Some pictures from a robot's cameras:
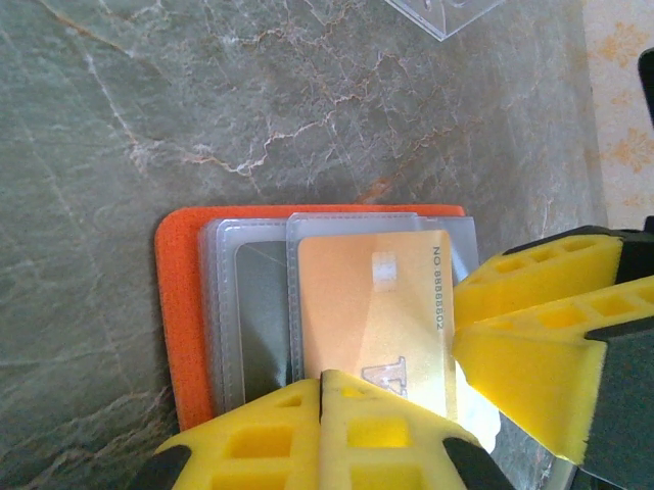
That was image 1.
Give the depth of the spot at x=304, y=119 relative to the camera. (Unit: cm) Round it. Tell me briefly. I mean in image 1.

The camera is 12 centimeters from the spot at x=304, y=119.

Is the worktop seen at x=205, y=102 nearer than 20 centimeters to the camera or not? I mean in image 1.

yes

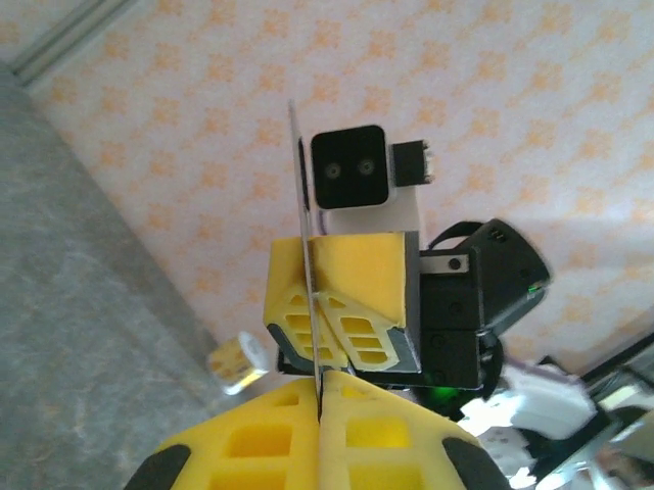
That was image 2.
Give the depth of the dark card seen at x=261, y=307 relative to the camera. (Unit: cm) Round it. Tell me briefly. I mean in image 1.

The camera is 9 centimeters from the dark card seen at x=261, y=307.

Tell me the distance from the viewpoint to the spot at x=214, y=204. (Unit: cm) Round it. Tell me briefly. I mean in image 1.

Somewhere near 9 centimeters.

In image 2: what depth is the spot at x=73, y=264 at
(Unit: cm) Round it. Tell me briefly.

Its depth is about 48 centimeters.

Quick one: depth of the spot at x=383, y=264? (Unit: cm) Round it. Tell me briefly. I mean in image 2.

Roughly 13 centimeters.

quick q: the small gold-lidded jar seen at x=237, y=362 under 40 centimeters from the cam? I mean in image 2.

no

